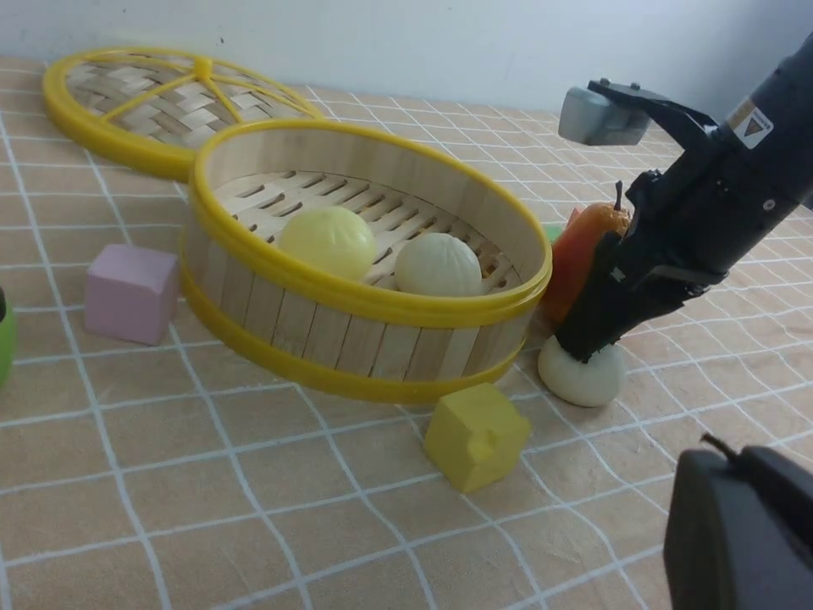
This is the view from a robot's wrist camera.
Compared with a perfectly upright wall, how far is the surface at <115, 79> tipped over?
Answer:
around 78 degrees
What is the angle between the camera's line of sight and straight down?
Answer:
around 59 degrees
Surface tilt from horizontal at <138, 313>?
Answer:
around 89 degrees
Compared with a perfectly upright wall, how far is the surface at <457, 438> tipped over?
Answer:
around 2 degrees
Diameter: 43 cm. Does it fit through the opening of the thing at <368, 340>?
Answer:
no
